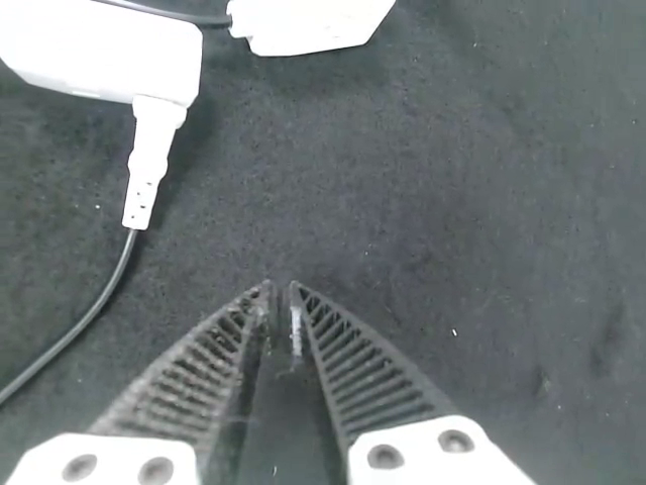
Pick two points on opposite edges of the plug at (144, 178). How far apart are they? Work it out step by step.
Physical size ≈ 3.8 cm
Endpoints: (135, 228), (160, 100)
Apparent size = √((160 - 135)² + (228 - 100)²) = 130 px
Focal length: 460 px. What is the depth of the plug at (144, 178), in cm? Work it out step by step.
Distance = focal length · physical size / apparent size = 460 · 3.8 / 130 = 13.4 cm
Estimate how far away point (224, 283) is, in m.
0.150
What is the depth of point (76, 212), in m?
0.137
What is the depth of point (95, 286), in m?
0.136
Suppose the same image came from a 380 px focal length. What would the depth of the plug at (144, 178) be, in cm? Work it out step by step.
Distance = focal length · physical size / apparent size = 380 · 3.8 / 130 = 11.1 cm
